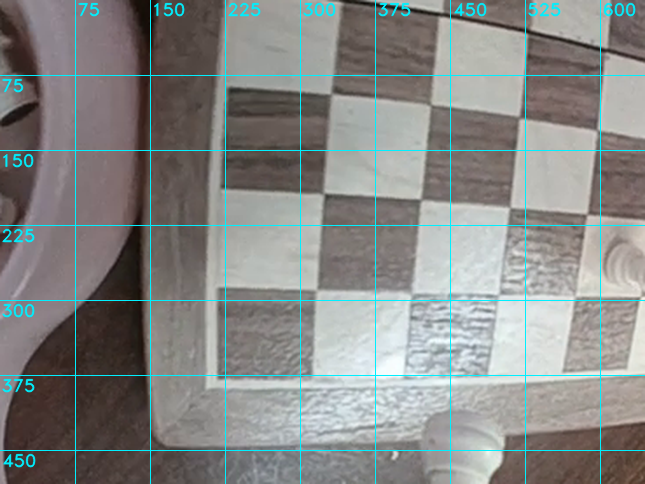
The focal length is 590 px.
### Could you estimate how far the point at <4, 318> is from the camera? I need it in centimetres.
approximately 14.6 centimetres

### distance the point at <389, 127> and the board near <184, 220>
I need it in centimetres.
approximately 6.7 centimetres

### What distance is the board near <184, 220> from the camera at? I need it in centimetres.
approximately 17.3 centimetres

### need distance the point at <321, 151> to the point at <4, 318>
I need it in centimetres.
approximately 10.3 centimetres

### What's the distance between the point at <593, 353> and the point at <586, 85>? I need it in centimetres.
approximately 9.9 centimetres

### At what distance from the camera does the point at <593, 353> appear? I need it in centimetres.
approximately 20.0 centimetres

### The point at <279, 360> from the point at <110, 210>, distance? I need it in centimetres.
approximately 7.0 centimetres

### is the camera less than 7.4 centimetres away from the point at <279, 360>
no

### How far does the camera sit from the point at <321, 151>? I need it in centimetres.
approximately 17.4 centimetres

